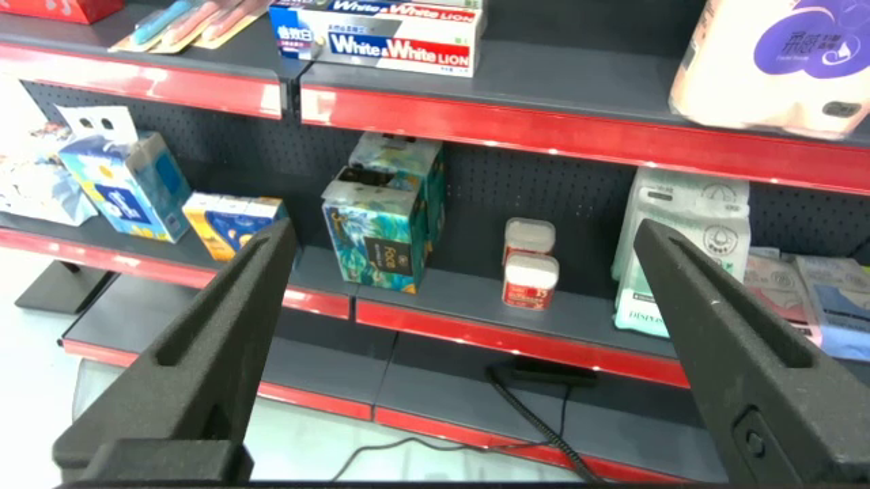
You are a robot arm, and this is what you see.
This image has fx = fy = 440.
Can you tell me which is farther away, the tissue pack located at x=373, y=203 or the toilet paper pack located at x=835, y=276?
The toilet paper pack.
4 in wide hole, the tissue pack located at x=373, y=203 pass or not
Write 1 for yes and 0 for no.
0
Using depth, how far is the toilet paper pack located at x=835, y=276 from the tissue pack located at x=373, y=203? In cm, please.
~76.4 cm.
